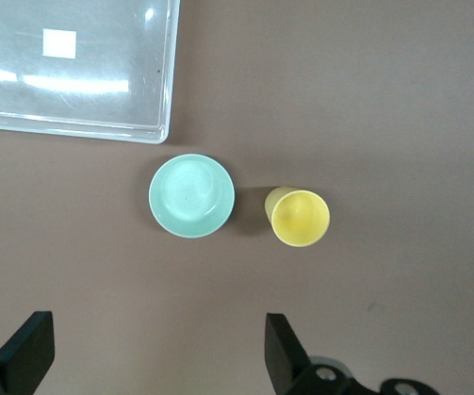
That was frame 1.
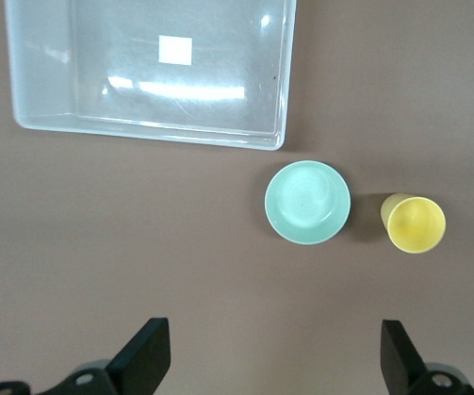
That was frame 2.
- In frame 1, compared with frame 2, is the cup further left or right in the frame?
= left
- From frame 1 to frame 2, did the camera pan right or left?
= left
